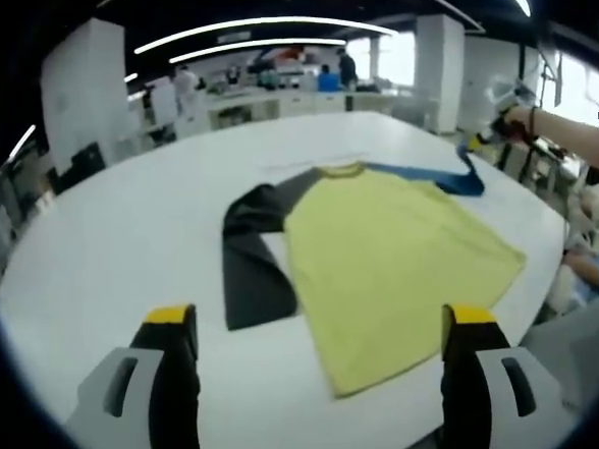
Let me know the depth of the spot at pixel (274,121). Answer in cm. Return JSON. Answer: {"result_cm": 94.5}
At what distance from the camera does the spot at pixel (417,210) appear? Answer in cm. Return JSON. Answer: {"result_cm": 35.1}
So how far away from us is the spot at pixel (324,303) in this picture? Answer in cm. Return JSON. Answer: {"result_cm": 23.5}
